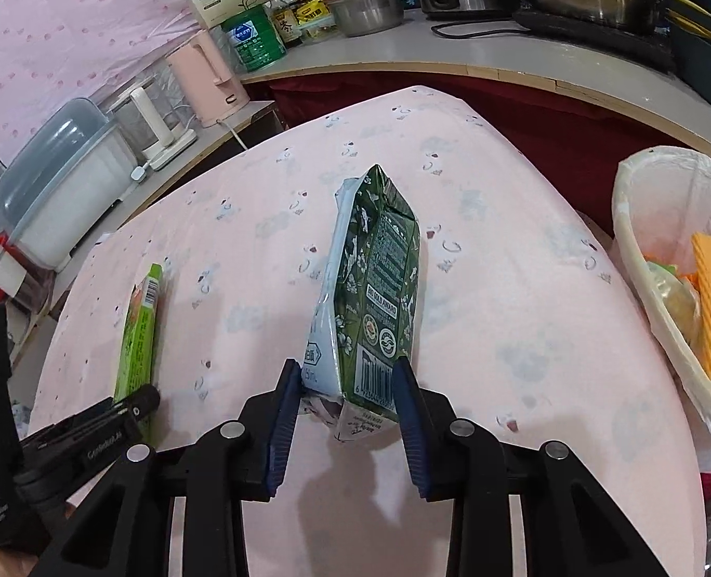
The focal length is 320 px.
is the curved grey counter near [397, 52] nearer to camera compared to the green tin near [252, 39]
yep
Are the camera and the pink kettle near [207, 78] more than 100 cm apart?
nope
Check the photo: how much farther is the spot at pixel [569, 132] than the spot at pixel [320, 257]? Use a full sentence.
From the viewpoint, the spot at pixel [569, 132] is farther than the spot at pixel [320, 257] by approximately 9.0 cm.
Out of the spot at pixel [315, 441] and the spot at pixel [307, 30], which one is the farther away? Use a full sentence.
As for the spot at pixel [315, 441] and the spot at pixel [307, 30], the farther away is the spot at pixel [307, 30].
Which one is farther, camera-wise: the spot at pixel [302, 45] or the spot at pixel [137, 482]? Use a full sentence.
Of the spot at pixel [302, 45] and the spot at pixel [137, 482], the more distant from the viewpoint is the spot at pixel [302, 45].
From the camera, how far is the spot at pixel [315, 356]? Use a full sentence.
The z-distance from the camera to the spot at pixel [315, 356] is 11.5 cm.
